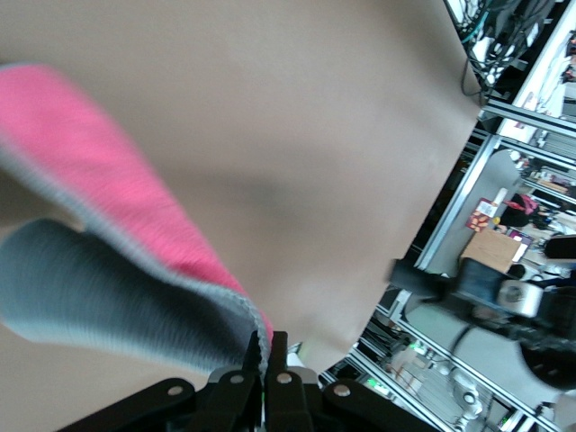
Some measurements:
- additional distance pixel x=225, y=227 beyond pixel x=187, y=328: 13 inches
- range to pixel x=226, y=251: 22 inches
- distance pixel x=104, y=196 to pixel x=225, y=227: 14 inches
- pixel x=357, y=294 camera distance: 49 inches
- greater camera distance (pixel x=430, y=178, pixel x=104, y=196): pixel x=430, y=178
- range to pixel x=189, y=398: 4 inches
